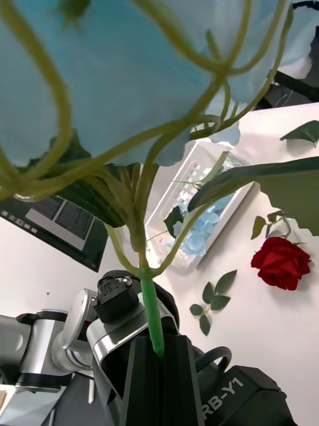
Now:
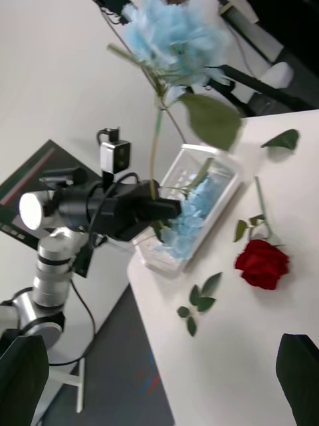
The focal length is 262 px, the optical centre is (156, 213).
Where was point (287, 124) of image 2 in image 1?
[307, 115]
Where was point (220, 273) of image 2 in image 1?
[236, 271]
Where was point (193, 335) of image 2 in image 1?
[206, 334]
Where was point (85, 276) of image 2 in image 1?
[97, 271]
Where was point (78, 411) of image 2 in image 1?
[89, 401]
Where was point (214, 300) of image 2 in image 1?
[229, 299]
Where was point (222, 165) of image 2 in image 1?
[238, 158]
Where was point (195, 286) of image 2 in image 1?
[209, 283]
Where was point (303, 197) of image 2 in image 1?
out of view
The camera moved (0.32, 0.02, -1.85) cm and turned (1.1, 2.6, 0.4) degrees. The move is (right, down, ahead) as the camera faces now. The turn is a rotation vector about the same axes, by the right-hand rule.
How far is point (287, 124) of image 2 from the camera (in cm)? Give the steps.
Same point in image 1: (307, 115)
Lens distortion: small
Corrected for the turn = (307, 115) rotated by (-1.1, -2.6, -0.4) degrees = (290, 122)
Parallax in x = 290 - 287 = 3 px, too small to triangulate
Depth by eye ≈ 66.6 cm
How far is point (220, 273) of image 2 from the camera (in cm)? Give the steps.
Same point in image 1: (236, 271)
Lens distortion: small
Corrected for the turn = (236, 271) rotated by (-1.1, -2.6, -0.4) degrees = (224, 275)
Parallax in x = 224 - 220 = 4 px, too small to triangulate
Depth by eye ≈ 61.4 cm
